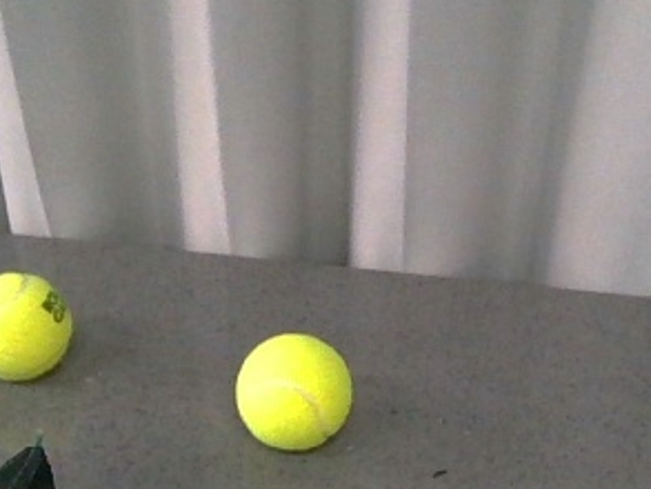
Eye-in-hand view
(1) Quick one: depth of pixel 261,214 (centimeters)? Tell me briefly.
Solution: Around 72.6 centimeters.
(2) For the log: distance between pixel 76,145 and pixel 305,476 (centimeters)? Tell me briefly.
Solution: Close to 36.3 centimeters.
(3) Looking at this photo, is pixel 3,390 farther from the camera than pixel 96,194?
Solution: No
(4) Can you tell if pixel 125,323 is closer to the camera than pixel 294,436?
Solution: No
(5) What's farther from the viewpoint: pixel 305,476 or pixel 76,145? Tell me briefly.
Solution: Farther: pixel 76,145
